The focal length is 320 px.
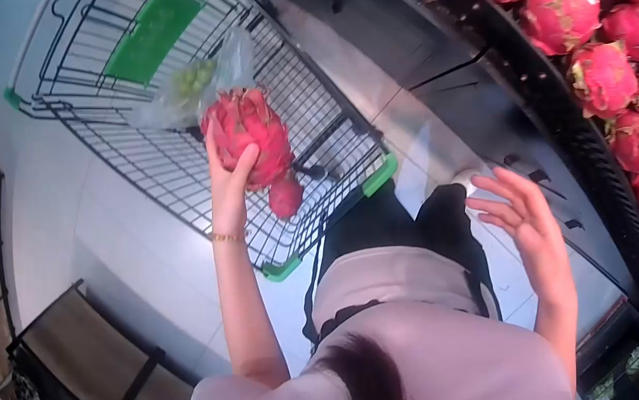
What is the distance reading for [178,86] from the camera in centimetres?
75.5

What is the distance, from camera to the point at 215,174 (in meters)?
0.39

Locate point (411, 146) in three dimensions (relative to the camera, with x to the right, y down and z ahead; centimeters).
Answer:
(34.6, -20.9, 116.7)

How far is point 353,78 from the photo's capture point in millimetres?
1098

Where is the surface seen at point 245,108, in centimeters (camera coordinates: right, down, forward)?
(-8.7, -10.4, 34.9)

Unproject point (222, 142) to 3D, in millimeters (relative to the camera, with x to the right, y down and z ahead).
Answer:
(-122, -72, 377)

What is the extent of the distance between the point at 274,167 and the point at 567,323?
0.37m

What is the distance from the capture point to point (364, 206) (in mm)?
715

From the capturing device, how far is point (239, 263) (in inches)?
15.07

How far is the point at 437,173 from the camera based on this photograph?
46.94 inches

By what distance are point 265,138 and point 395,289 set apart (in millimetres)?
240

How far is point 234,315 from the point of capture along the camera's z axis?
0.37 metres

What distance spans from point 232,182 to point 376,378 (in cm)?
27.5

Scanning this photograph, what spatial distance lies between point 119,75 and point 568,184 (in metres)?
1.05

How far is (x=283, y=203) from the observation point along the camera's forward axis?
785 millimetres

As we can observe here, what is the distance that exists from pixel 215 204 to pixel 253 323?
0.503 feet

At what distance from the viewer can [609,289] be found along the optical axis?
1.02m
